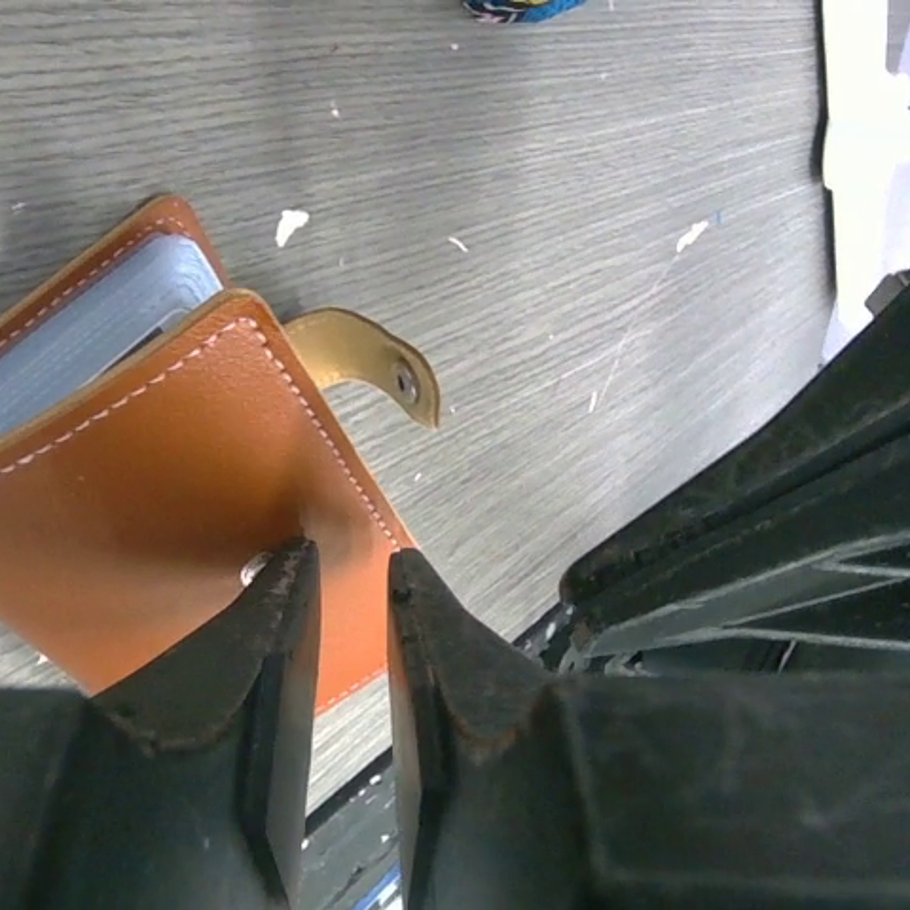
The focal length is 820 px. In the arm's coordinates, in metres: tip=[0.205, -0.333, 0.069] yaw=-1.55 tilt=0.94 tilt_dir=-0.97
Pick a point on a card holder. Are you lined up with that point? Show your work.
Card holder: pixel (97, 512)
Where the gripper would land if it went straight down: (346, 557)
Gap right in the image ≈ -0.042 m
Gap up in the image ≈ 0.021 m
Image right, in the arm's axes = (cos(yaw), sin(yaw)) = (cos(-1.55), sin(-1.55)) = (0.021, -1.000)
Image up, in the arm's axes = (-sin(yaw), cos(yaw)) = (1.000, 0.021)
Move = gap right × image right + gap up × image up = -0.042 × (0.021, -1.000) + 0.021 × (1.000, 0.021) = (0.020, 0.042) m
Goal = tip + move = (0.205, -0.333) + (0.020, 0.042) = (0.225, -0.291) m
Length of the move = √(0.020² + 0.042²) = 0.047 m
Lined up (within 0.02 m)? 0.047 ≥ 0.02, so no
